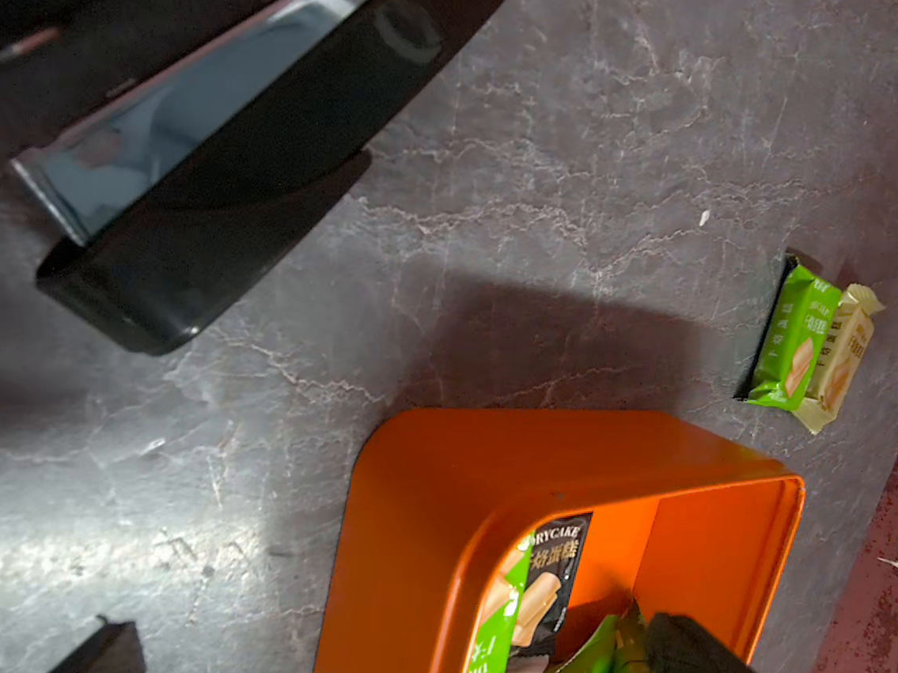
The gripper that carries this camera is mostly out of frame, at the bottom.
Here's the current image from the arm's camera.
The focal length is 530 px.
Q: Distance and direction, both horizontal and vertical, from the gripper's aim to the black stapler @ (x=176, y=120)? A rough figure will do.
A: 4 centimetres left and 8 centimetres up.
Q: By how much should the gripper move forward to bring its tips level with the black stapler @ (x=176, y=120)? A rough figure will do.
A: About 4 centimetres.
